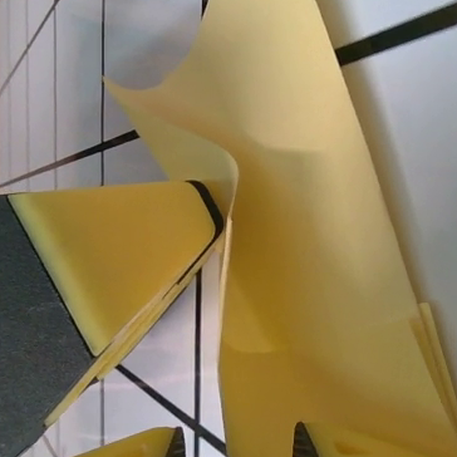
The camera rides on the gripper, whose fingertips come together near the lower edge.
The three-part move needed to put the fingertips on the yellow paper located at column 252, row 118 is 0.3 centimetres right, 5.1 centimetres up and 5.5 centimetres forward.
